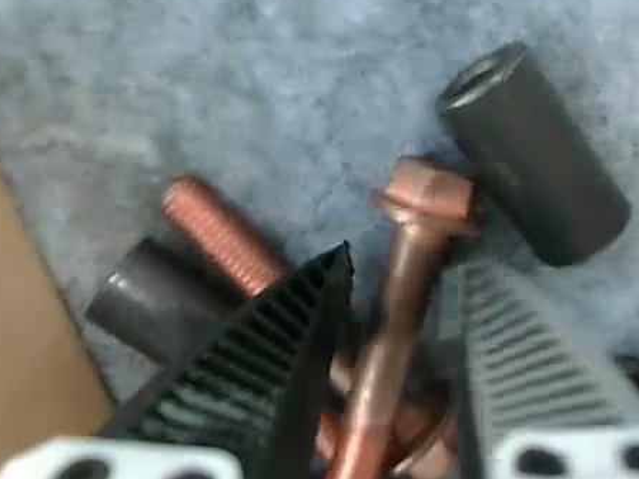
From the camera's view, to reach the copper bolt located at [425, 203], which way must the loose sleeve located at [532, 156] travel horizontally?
left
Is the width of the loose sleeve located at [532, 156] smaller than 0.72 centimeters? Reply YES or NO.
NO
